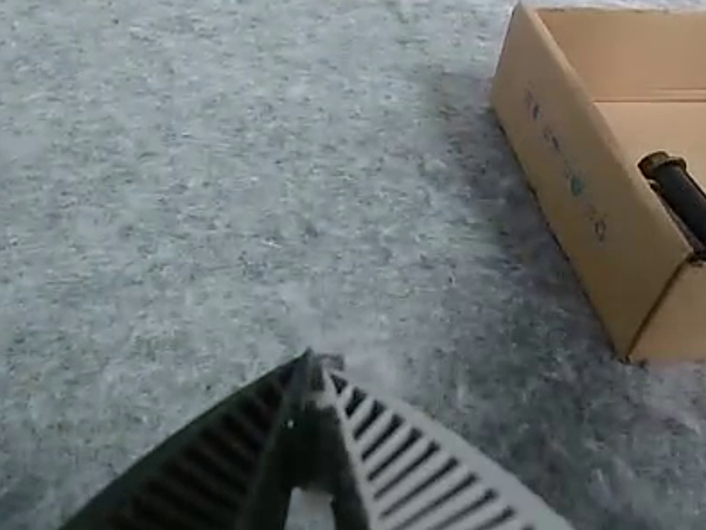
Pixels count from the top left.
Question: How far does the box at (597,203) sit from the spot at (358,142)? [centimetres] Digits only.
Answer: 10.9

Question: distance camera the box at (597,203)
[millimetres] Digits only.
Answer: 284

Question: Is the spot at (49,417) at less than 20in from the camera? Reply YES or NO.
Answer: YES

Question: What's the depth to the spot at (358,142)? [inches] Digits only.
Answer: 13.7

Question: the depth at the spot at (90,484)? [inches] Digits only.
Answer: 8.6

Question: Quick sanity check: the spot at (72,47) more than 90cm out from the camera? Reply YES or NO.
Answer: NO

